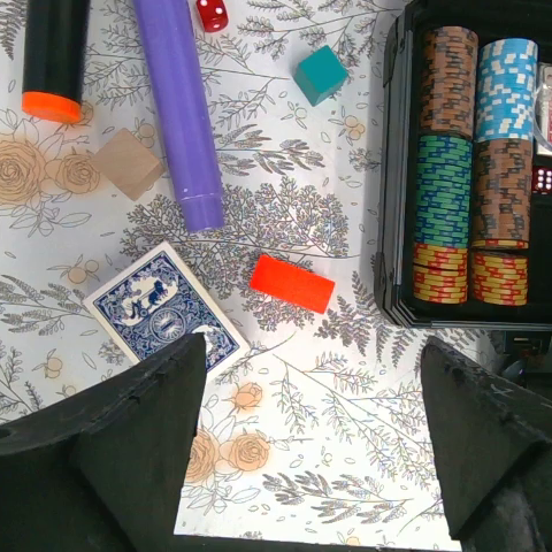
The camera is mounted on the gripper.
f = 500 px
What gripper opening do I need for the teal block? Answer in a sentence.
I'd put it at 30mm.
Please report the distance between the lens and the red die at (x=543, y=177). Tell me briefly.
356mm, roughly.
